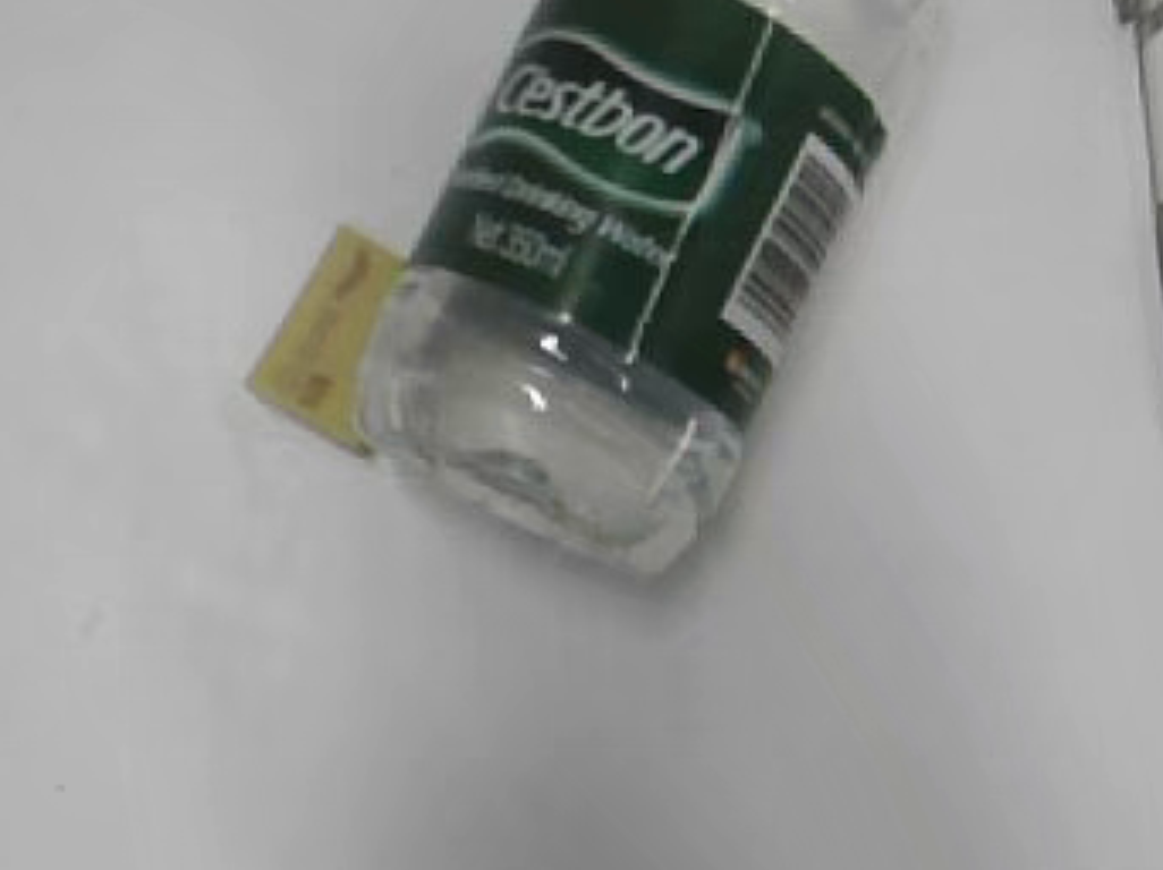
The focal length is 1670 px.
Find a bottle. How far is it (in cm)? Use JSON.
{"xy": [586, 327], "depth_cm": 23.9}
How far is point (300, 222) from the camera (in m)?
0.29
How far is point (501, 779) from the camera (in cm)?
29.2
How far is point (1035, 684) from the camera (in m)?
0.31
